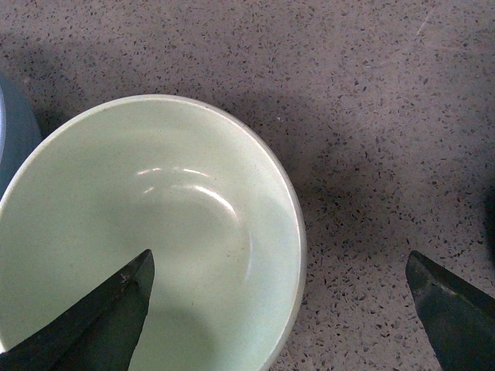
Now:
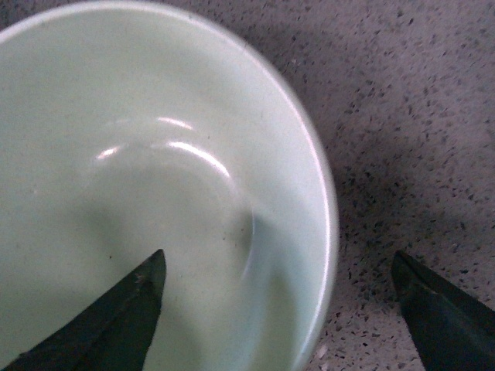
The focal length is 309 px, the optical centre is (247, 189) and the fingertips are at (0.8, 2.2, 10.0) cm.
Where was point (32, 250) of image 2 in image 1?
[81, 269]
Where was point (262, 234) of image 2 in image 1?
[257, 251]
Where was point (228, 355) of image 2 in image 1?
[234, 344]
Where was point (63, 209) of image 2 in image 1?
[105, 235]
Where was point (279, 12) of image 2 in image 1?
[266, 81]
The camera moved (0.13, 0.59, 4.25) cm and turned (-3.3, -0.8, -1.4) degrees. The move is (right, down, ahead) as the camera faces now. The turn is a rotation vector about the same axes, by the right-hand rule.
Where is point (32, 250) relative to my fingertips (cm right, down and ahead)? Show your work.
Same point in image 1: (81, 269)
Lens distortion: small
Corrected for the turn = (81, 269) rotated by (3.3, 0.8, 1.4) degrees = (87, 246)
Disparity in x = 87 - 32 = 55 px
Pixels from centre = 87 - 247 = -160 px
Depth = (focal length × move right - pixels from centre × move ahead) / disparity = (309 × 0.13 - (-160) × 4.25) / 55 = (40.17 - (-680)) / 55 = 720.17 / 55 = 13.1 cm
Right of the camera = (x - centre x) × depth / focal length = (32 - 247) × 13.1 / 309 = -9.1 cm
Down from the camera = (y - centre y) × depth / focal length = (250 - 189) × 13.1 / 309 = 2.6 cm
From the fingertips = (right, down, depth) - fingertips = (-9.1, 2.6, 13.1) - (0.8, 2.2, 10.0) = (-9.9, 0.4, 3.1) cm
Would closing now pinch that exact spot? no
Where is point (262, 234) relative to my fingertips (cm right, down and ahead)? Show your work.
Same point in image 1: (257, 251)
Lens distortion: small
Corrected for the turn = (257, 251) rotated by (3.3, 0.8, 1.4) degrees = (260, 233)
Disparity in x = 260 - 262 = -2 px, too small to triangulate
Depth by eye ≈ 12.4 cm
Right of the camera = (x - centre x) × depth / focal length = (262 - 247) × 12.4 / 309 = 0.6 cm
Down from the camera = (y - centre y) × depth / focal length = (234 - 189) × 12.4 / 309 = 1.8 cm
From the fingertips = (right, down, depth) - fingertips = (0.6, 1.8, 12.4) - (0.8, 2.2, 10.0) = (-0.2, -0.4, 2.4) cm
Would closing now pinch that exact spot? no
